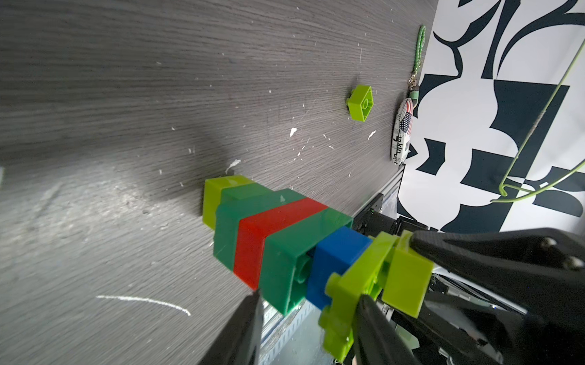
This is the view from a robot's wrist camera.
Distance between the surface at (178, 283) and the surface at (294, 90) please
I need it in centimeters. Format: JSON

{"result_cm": 17.9}

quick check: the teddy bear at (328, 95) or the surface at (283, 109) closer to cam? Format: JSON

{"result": null}

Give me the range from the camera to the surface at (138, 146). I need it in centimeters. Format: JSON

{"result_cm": 12.9}

